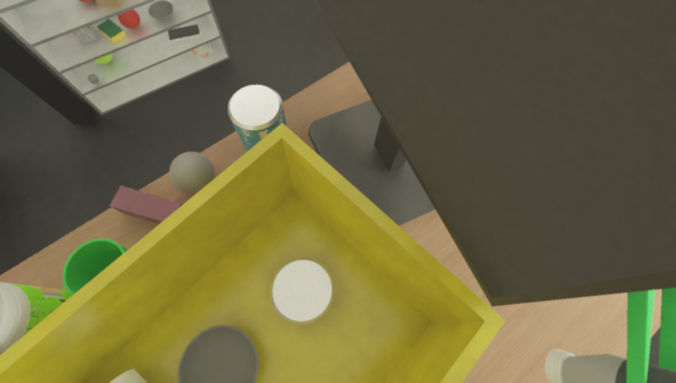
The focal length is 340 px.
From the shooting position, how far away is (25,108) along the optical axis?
157.3 centimetres

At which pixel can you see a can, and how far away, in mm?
(302, 291), 440 mm

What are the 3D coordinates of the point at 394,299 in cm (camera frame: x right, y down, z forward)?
(7.9, 15.2, 47.3)

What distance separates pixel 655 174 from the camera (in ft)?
0.531

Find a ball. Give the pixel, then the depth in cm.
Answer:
(191, 171), 47.5 cm

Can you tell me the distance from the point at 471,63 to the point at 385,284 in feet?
1.066

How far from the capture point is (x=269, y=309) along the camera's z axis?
46.3 cm

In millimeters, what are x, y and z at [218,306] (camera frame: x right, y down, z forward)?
(-165, 157, 463)

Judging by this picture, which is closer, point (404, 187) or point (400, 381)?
point (400, 381)

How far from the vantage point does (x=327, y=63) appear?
5.653 feet

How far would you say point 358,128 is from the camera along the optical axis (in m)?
0.565

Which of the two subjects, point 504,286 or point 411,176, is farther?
point 411,176

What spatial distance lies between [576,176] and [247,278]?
40.8cm

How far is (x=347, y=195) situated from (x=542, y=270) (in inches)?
7.16

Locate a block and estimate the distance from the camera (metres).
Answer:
(143, 205), 0.476 metres

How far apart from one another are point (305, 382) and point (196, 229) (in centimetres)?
24.2

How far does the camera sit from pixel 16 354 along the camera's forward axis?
287mm

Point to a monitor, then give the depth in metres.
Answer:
(518,135), 0.234 metres

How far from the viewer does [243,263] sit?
0.485 m

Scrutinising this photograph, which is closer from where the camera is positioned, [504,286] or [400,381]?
[504,286]

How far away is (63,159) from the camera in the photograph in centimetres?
148.3
